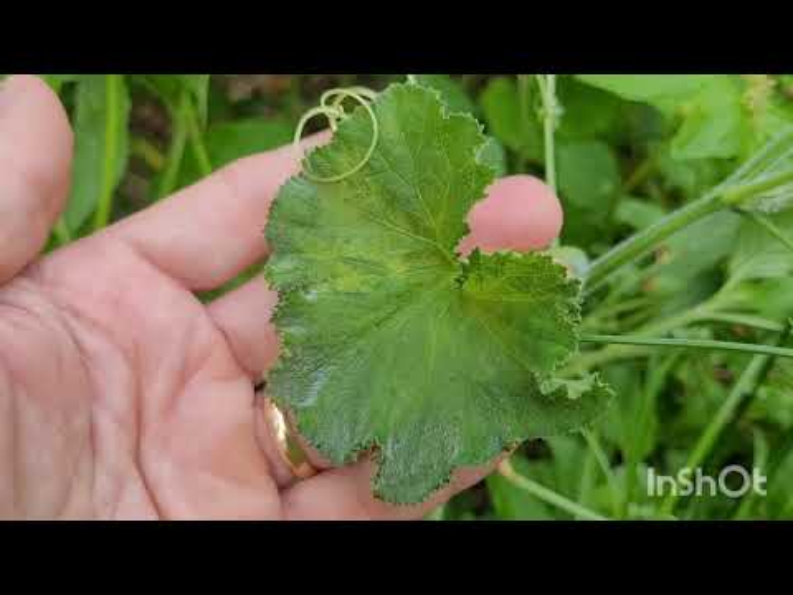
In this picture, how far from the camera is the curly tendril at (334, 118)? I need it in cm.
Roughly 33.8 cm.
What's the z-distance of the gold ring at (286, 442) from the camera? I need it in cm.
35.0 cm or so.
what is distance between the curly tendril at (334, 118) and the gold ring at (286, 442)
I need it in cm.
The distance is about 7.3 cm.
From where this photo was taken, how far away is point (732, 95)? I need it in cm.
The depth is 35.2 cm.
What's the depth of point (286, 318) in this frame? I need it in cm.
Maybe 32.6 cm.
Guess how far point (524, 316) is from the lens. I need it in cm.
Around 31.8 cm.
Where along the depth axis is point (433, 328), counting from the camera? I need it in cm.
Point (433, 328) sits about 32.2 cm away.
